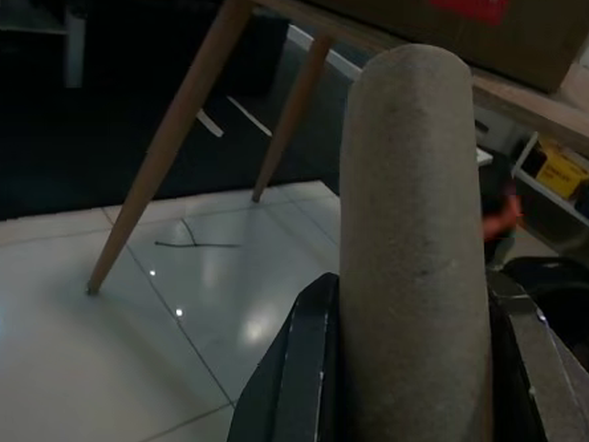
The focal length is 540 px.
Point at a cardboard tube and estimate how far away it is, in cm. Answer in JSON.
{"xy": [418, 409], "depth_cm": 7.0}
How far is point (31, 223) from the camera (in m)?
1.087
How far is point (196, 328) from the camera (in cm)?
102.6
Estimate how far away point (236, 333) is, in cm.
105.2
